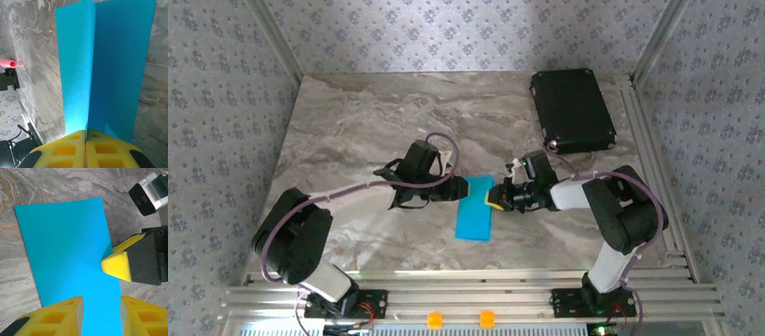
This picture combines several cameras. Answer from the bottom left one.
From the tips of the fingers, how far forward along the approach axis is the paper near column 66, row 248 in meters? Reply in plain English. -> Along the tool axis, the paper near column 66, row 248 sits beyond the tool tip by 0.073 metres.
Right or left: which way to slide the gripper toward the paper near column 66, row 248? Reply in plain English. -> To center on the paper near column 66, row 248, the arm must translate left.
